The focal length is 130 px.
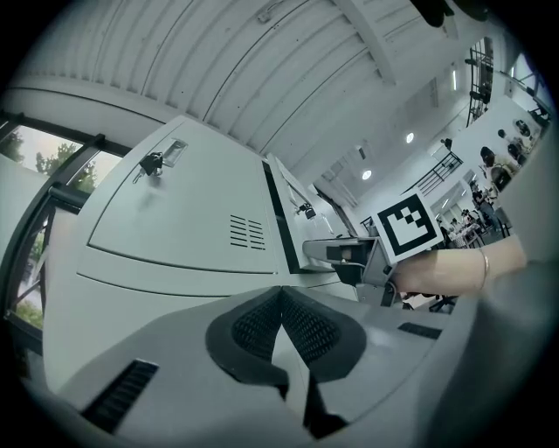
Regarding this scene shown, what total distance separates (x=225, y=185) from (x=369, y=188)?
8085 mm

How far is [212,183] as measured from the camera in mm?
240

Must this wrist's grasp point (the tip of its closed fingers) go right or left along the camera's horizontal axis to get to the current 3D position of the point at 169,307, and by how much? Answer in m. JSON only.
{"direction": "left", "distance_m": 0.116}

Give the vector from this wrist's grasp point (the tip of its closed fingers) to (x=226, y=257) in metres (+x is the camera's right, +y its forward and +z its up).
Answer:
(-0.082, 0.066, 0.002)

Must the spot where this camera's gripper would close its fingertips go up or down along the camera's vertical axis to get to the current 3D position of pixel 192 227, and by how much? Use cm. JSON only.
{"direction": "up", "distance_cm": 4.5}

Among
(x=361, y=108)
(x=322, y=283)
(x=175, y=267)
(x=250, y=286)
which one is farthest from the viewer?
(x=361, y=108)

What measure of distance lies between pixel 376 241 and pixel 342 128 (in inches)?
74.83

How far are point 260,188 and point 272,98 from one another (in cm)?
136.5

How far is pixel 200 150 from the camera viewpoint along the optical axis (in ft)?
0.887

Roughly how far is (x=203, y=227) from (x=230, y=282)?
0.087m

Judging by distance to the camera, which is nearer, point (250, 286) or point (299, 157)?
point (250, 286)

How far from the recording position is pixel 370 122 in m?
1.350

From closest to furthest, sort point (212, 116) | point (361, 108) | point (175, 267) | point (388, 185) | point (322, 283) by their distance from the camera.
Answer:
1. point (175, 267)
2. point (322, 283)
3. point (212, 116)
4. point (361, 108)
5. point (388, 185)

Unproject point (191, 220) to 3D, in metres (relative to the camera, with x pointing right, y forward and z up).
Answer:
(-0.125, 0.169, 0.000)

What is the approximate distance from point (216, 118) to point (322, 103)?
1.180m

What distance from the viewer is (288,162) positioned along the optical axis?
68.78 inches

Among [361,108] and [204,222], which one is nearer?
[204,222]

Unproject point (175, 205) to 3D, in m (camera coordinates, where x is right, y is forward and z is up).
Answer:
(-0.151, 0.161, 0.023)

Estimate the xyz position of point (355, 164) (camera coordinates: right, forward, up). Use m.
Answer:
(3.355, 5.088, 2.512)

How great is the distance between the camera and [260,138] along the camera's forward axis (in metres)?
1.403

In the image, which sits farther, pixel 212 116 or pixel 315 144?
pixel 315 144

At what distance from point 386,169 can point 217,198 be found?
809.6cm

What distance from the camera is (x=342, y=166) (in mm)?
5122

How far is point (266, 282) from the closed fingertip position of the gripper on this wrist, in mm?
99

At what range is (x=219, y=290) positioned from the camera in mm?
141

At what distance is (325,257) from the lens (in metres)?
0.190

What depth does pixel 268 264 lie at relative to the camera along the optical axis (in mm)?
219
